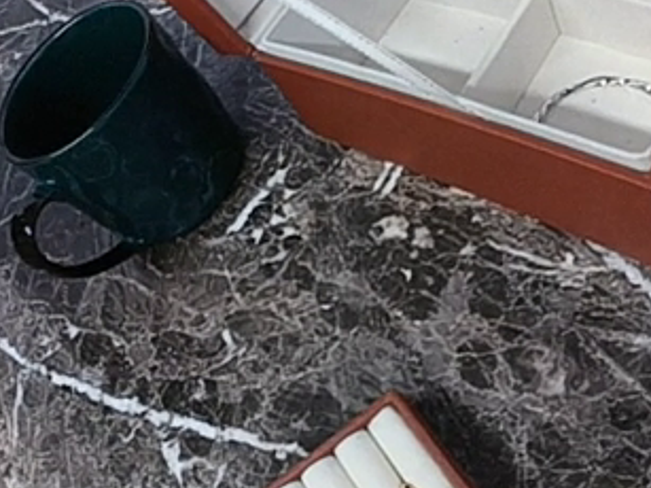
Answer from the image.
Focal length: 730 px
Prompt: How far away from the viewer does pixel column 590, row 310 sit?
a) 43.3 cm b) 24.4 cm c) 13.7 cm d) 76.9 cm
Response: b) 24.4 cm

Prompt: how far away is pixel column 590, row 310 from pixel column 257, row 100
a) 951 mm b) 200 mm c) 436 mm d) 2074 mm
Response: b) 200 mm

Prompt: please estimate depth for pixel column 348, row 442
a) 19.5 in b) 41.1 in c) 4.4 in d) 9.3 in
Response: d) 9.3 in

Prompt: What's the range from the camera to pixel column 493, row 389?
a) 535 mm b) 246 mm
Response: b) 246 mm

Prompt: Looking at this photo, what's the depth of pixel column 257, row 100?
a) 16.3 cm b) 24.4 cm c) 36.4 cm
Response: c) 36.4 cm

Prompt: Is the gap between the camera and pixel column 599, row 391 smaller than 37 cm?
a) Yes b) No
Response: a) Yes

